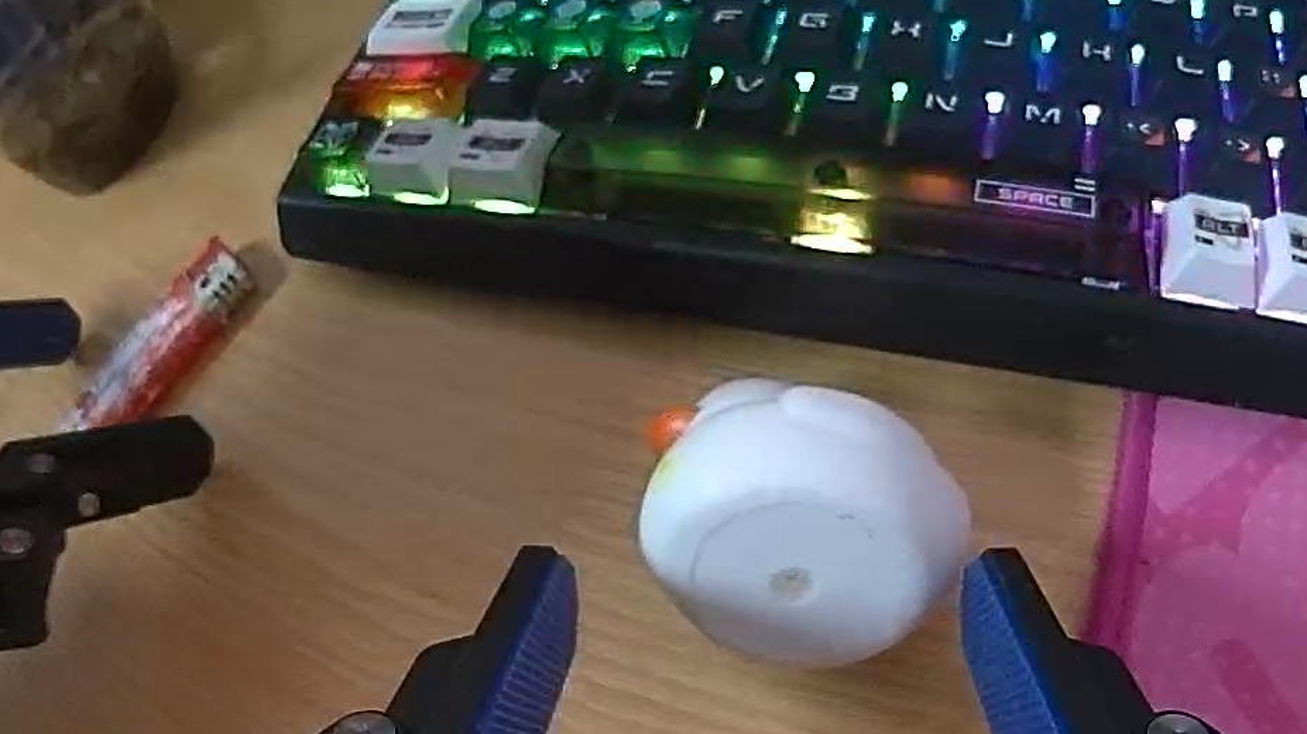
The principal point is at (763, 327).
Give three numbers, x, y, z, in metres: the position of the white duck toy relative to the camera, with axes x right, y up, z backward.
(0.005, -0.023, -0.107)
